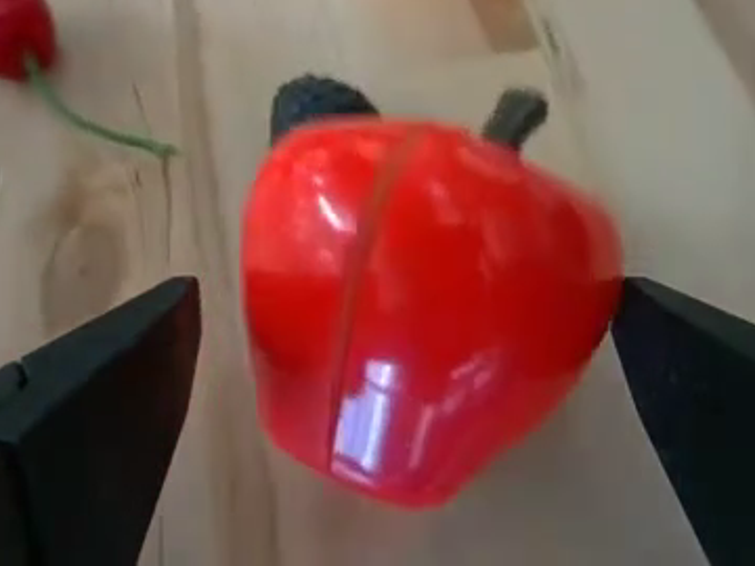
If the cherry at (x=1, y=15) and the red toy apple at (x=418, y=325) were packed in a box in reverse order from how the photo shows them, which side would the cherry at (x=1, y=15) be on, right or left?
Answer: right
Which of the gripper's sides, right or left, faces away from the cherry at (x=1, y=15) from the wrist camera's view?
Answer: right
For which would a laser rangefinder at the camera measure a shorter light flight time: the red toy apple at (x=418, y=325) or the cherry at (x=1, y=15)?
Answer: the red toy apple
